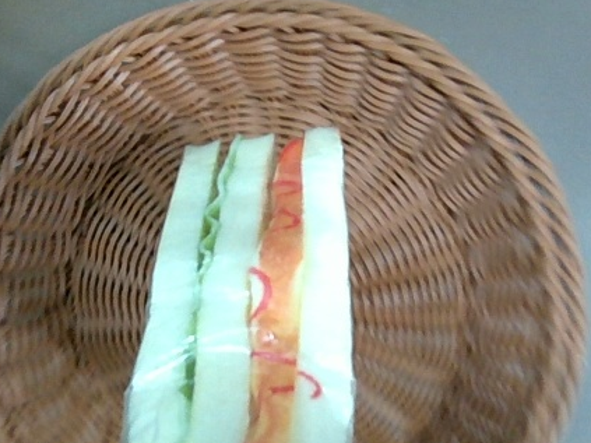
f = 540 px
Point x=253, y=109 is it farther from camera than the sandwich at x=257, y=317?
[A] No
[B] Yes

[B] Yes

